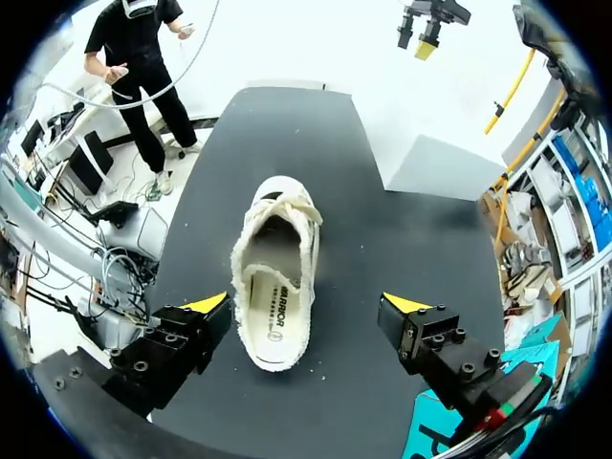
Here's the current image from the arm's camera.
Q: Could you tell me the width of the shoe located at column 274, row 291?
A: 0.08 meters or so.
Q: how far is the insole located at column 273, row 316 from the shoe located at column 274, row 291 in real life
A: I'd say 0.03 meters.
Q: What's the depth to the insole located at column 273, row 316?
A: Depth: 0.22 meters.
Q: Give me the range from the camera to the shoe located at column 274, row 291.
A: Around 0.23 meters.
